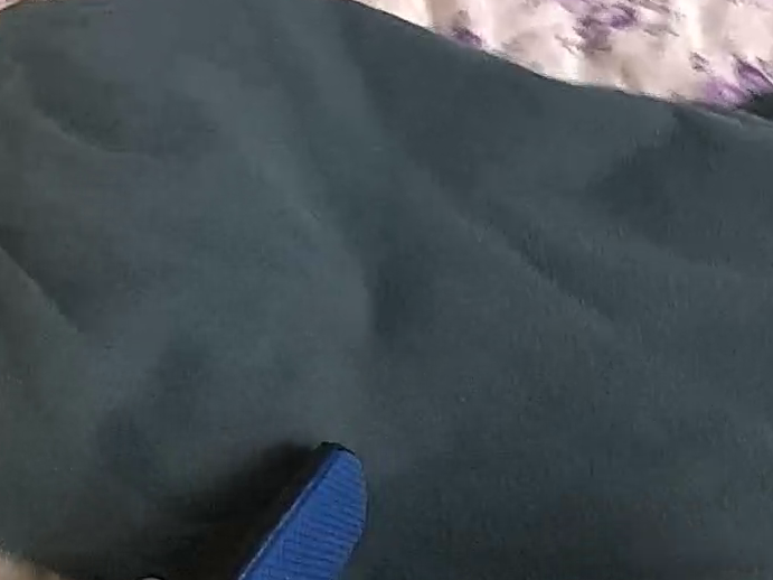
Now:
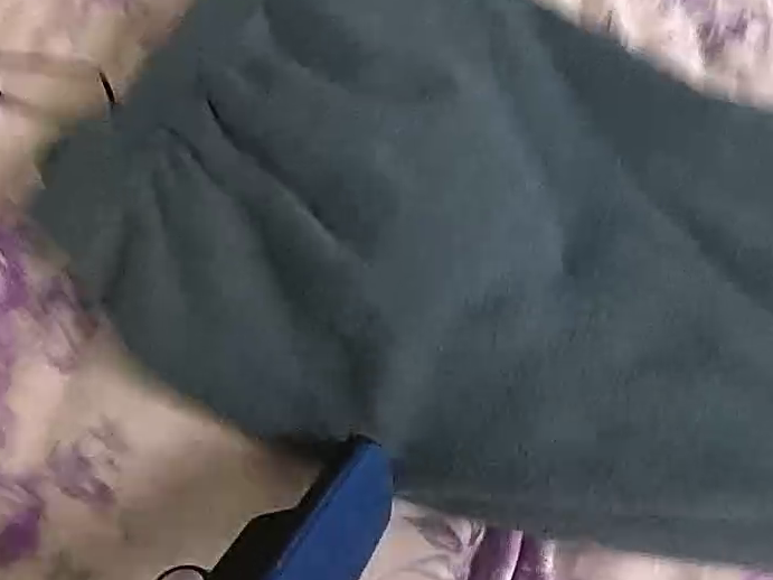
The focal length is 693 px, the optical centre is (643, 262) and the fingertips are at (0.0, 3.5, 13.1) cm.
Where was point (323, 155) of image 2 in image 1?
[68, 220]
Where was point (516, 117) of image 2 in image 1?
[304, 145]
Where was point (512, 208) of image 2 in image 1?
[300, 259]
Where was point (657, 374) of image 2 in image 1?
[492, 445]
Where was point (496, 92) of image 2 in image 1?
[279, 118]
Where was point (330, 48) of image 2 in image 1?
[82, 94]
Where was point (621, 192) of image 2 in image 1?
[442, 222]
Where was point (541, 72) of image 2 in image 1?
[343, 88]
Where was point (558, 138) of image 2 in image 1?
[361, 165]
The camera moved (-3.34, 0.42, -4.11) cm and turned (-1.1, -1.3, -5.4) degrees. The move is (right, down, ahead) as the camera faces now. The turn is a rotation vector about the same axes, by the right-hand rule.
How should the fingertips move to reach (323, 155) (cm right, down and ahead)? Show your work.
In image 1: (68, 220)
Lens distortion: too large to triangulate
Depth by eye ≈ 13.6 cm
Right of the camera ≈ -6.9 cm
Down from the camera ≈ -2.3 cm
From the fingertips = (right, down, depth) − fingertips = (-6.9, -2.3, 13.6) − (0.0, 3.5, 13.1) = (-6.9, -5.8, 0.5) cm
Between the fingers? no
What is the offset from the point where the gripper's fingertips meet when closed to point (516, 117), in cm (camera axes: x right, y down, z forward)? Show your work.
In image 1: (304, 145)
Lens distortion: too large to triangulate
Depth by eye ≈ 17.7 cm
Right of the camera = (x − centre x) × depth ÷ focal length = (516 − 643) × 17.7 ÷ 693 = -3.2 cm
Down from the camera = (y − centre y) × depth ÷ focal length = (117 − 262) × 17.7 ÷ 693 = -3.7 cm
From the fingertips = (right, down, depth) − fingertips = (-3.2, -3.7, 17.7) − (0.0, 3.5, 13.1) = (-3.2, -7.2, 4.6) cm
Between the fingers? no
